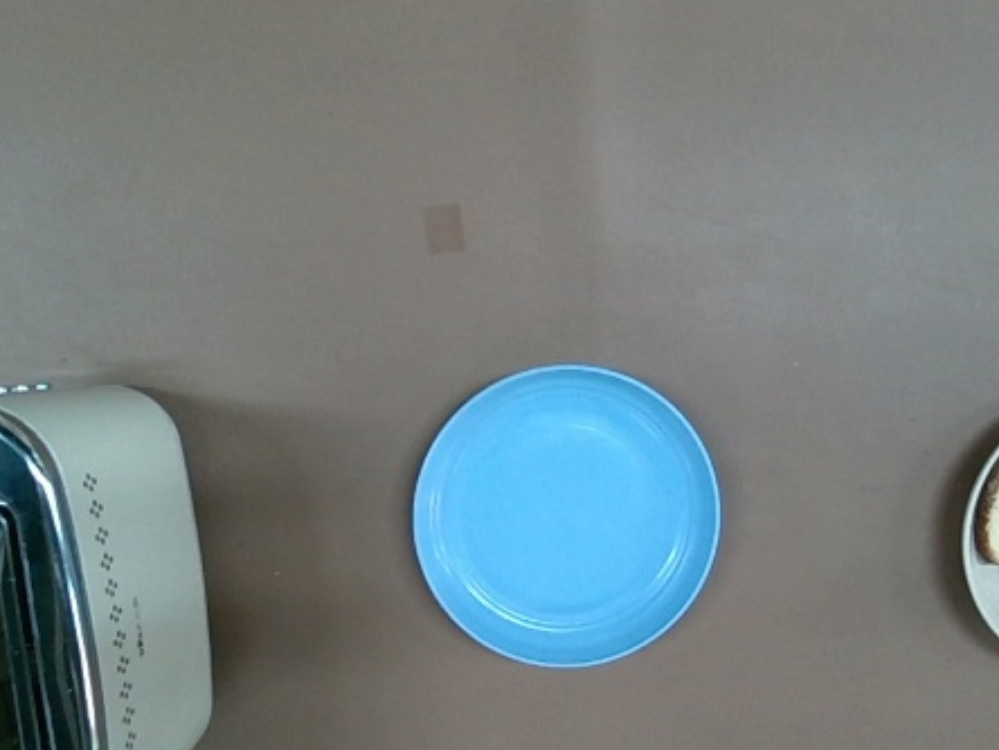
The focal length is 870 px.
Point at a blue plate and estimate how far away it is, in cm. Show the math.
Location: (568, 501)
Endpoints: (415, 515), (718, 515)
Apparent size = 718 - 415 = 303 px
Actual size ≈ 19.8 cm
Depth = focal length * actual size / apparent size = 870 * 19.8 / 303 = 56.9 cm
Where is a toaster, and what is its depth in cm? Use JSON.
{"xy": [23, 519], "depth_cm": 38.8}
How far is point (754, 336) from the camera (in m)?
0.581
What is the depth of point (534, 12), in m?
0.547
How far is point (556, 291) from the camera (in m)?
0.569
